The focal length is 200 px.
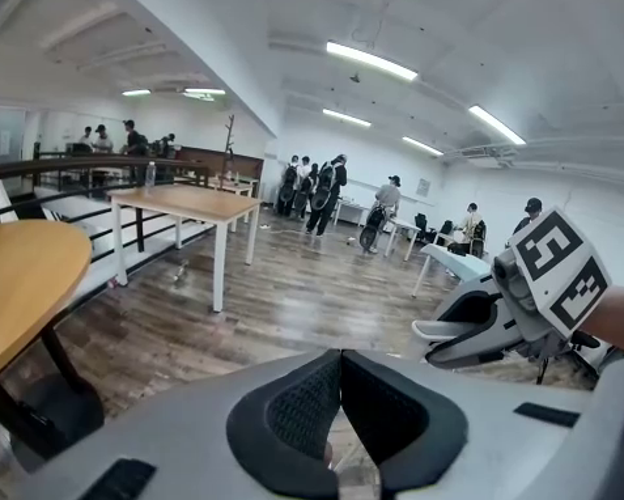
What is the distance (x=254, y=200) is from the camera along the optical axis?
1965mm

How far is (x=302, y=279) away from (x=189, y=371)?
149.4cm

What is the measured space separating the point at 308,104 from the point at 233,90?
10.815 feet

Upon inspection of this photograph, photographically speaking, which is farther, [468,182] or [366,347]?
[468,182]

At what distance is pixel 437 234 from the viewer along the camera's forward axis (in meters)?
4.708

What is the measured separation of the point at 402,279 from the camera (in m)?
2.921

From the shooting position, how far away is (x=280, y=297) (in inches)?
72.04

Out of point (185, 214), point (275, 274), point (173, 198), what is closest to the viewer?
point (185, 214)

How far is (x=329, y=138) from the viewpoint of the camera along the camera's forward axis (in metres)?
5.369

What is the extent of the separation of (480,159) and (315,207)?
424.9 cm

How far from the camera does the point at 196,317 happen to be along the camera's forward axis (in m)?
1.327

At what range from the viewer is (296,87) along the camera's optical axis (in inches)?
162.76

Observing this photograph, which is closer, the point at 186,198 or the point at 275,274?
the point at 186,198

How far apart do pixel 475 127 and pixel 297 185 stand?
4479 mm

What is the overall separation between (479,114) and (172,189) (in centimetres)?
409.4

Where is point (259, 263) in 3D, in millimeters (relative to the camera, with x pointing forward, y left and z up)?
(2388, 635, -165)

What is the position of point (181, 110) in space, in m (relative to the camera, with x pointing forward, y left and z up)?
(4.910, 4.131, 4.231)

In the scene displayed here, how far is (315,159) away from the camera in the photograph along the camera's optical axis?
5554 millimetres

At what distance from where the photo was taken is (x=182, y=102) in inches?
190.20

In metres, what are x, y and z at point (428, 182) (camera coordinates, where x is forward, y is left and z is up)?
(5.472, -3.665, 2.198)

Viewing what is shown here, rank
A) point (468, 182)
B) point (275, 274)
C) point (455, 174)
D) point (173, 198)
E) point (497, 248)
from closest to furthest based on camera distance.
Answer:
point (173, 198) < point (275, 274) < point (497, 248) < point (468, 182) < point (455, 174)

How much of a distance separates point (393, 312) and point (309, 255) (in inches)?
58.21

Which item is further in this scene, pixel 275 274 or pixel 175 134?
pixel 175 134
